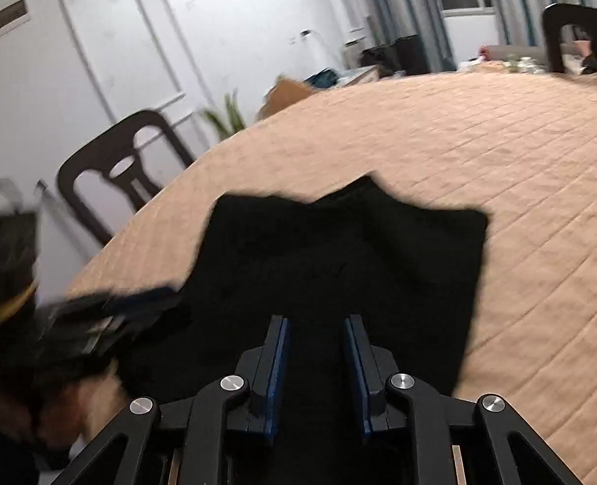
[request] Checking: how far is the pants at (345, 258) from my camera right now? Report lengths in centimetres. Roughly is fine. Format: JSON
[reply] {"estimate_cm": 18}
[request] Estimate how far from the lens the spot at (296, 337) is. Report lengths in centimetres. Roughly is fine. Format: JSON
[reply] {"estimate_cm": 15}
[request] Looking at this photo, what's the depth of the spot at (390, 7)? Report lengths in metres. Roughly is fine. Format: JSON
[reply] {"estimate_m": 3.06}
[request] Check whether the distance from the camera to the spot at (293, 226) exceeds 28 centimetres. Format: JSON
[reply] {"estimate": false}
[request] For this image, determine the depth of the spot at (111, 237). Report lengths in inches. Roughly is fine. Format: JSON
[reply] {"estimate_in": 26}
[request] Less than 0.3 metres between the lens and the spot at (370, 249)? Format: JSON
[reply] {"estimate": true}
